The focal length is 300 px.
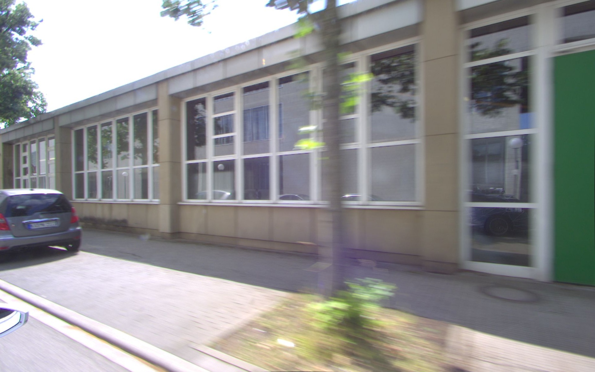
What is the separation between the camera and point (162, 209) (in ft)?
30.6

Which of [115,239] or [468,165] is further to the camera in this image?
[115,239]

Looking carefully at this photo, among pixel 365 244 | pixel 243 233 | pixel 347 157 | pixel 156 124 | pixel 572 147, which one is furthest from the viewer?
pixel 156 124

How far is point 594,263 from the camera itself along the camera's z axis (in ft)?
14.7

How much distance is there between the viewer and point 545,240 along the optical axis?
4.76 m

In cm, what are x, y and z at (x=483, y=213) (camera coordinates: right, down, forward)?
(350, 39, 573)

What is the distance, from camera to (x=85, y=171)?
1297 cm

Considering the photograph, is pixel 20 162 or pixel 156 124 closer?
pixel 156 124

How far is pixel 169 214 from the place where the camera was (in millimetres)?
9137

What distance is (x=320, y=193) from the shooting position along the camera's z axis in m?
6.88

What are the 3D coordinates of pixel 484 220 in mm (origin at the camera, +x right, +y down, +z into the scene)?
(3675, 554, 5993)

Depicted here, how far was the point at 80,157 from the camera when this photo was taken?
14.0 meters

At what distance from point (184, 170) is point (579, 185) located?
9227mm

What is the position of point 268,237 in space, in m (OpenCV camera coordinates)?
(-0.73, 1.10, 7.54)

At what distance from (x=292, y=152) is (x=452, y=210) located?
3777 millimetres

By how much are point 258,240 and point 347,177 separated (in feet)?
17.2

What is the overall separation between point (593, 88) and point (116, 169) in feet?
44.3

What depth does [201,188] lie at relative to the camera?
9837mm

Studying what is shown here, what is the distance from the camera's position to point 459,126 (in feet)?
16.4

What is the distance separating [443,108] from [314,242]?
3638mm

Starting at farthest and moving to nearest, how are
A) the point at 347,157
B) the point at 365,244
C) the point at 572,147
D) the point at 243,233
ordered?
the point at 243,233 → the point at 365,244 → the point at 572,147 → the point at 347,157

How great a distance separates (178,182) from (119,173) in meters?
4.06

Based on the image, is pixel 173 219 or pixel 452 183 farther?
pixel 173 219
